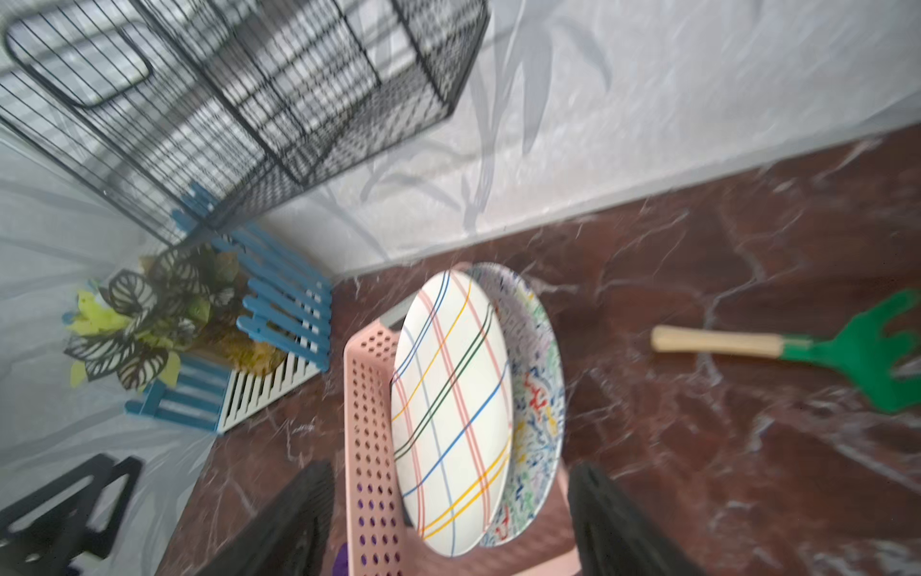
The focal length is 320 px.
The jaws are nearer to one of the speckled plate at [535, 378] and the green rake at [797, 349], namely the speckled plate.
Depth-wise, along the approach, the plates at [448, 399] lies in front of the fingers by 19.4 cm.
Taken left-right from the claw, the plates at [448, 399] is located 0.8 cm left.
